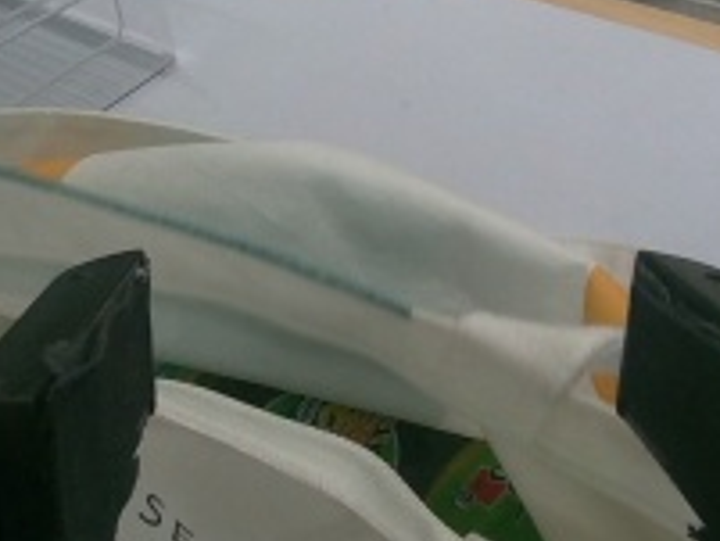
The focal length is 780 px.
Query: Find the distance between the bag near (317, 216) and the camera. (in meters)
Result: Depth: 0.263 m.
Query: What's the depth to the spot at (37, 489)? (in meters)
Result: Maybe 0.067 m.
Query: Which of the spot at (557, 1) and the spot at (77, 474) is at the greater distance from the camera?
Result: The more distant is the spot at (557, 1).
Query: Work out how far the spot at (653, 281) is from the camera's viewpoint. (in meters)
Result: That's 0.096 m.
